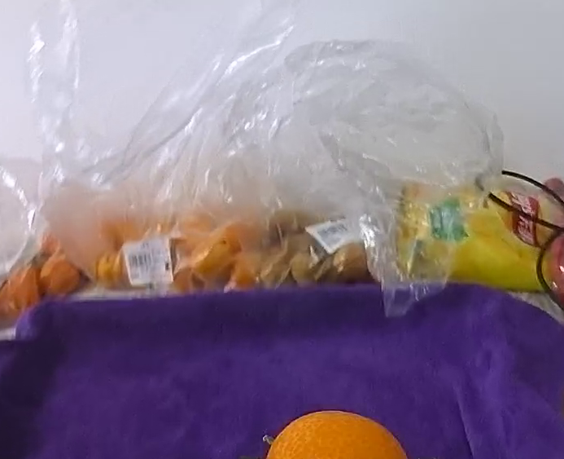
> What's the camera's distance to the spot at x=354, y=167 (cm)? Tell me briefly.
30cm or so.
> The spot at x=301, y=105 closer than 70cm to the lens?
yes
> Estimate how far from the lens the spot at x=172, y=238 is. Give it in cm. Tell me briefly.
About 40cm from the camera.
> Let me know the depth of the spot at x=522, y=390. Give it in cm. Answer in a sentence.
The camera is 21cm from the spot at x=522, y=390.
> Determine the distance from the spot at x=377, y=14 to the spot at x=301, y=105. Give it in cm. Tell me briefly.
Roughly 17cm.
